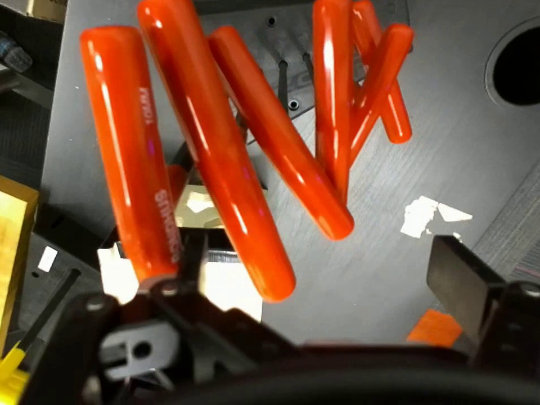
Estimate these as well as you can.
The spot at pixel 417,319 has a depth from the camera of 0.55 metres.
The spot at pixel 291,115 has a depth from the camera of 0.41 metres.
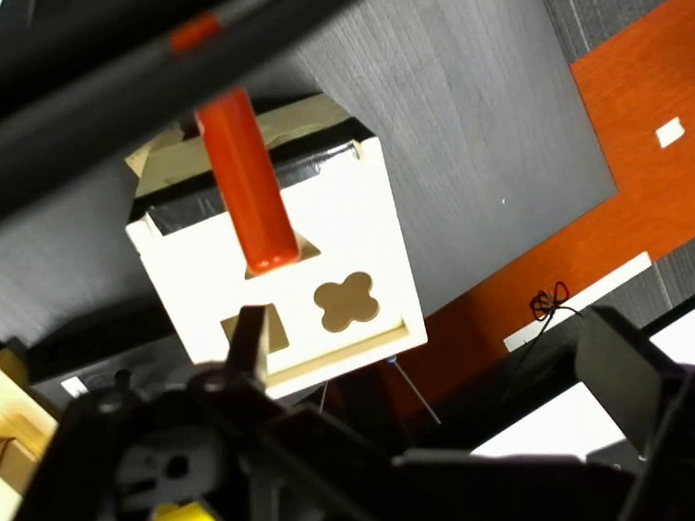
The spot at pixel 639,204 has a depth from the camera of 1.55 metres.
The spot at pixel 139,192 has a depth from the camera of 0.34 metres.
